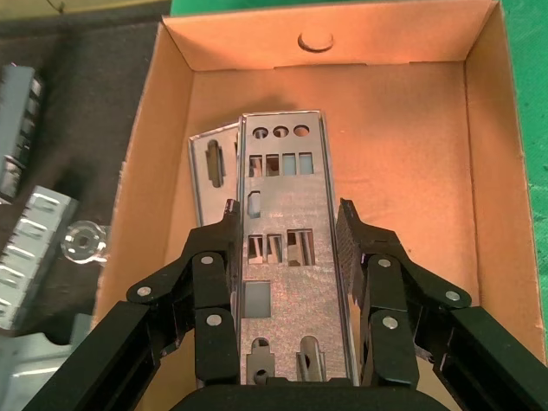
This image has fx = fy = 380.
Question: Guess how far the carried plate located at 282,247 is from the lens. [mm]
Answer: 156 mm

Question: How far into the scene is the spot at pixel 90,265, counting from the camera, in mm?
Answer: 308 mm

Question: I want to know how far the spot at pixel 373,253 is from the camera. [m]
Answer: 0.126 m

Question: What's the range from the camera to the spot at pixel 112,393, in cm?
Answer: 8.5 cm

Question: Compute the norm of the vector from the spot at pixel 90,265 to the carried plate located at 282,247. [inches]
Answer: 8.6 in

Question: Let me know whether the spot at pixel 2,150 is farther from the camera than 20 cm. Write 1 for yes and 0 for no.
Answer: 1

